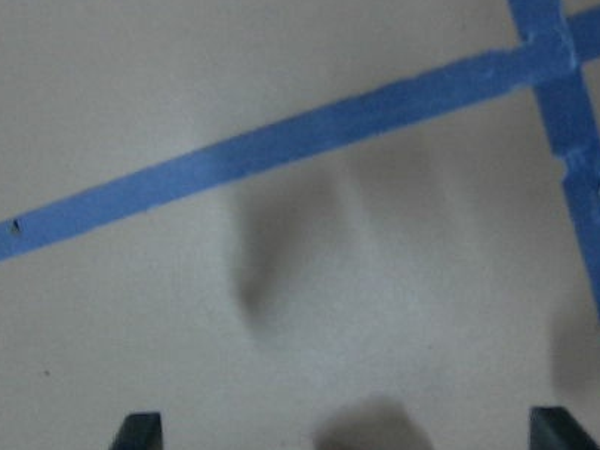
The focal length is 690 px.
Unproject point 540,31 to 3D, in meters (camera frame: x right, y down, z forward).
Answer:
(0.048, -0.039, 0.137)

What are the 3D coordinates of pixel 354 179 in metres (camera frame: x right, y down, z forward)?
(0.012, -0.010, 0.156)

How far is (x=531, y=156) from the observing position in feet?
0.479

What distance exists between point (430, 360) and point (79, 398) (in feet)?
0.327

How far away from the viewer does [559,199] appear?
0.484 feet

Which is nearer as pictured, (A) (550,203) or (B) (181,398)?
(A) (550,203)

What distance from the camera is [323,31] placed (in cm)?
14.7

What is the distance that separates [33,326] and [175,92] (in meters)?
0.081

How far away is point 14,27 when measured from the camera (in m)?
0.162

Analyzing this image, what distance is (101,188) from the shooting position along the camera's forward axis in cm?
17.2

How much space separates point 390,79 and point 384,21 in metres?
0.012

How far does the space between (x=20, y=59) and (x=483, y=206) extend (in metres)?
0.115

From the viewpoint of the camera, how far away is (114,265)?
7.05 inches

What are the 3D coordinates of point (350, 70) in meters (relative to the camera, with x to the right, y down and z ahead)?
(0.011, -0.034, 0.148)

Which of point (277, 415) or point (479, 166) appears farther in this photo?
point (277, 415)

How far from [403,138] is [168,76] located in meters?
0.056

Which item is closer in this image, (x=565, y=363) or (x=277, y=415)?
(x=565, y=363)

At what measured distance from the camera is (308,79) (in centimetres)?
15.1

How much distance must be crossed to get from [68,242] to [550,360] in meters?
0.122

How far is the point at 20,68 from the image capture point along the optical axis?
0.545ft

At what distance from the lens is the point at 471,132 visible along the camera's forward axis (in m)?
0.147
